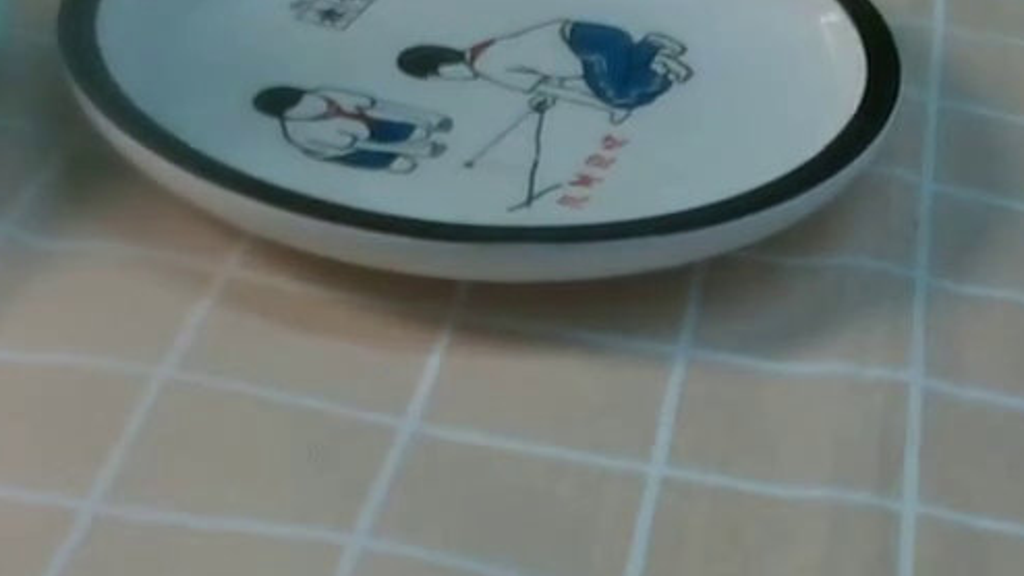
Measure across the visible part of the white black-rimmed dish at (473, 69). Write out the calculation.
True span ≈ 19.0 cm
Edge pixels: (58, 33), (896, 106)
Apparent span = √((896 − 58)² + (106 − 33)²) = 841 px
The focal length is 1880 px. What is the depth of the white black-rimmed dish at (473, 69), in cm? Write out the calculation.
Depth = focal length × true span / apparent span = 1880 × 19.0 / 841 = 42.5 cm
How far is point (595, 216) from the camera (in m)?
0.416
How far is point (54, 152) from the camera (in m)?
0.422
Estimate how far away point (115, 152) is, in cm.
42.8
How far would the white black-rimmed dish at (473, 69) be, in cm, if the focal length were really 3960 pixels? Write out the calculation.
Depth = focal length × true span / apparent span = 3960 × 19.0 / 841 = 89.5 cm
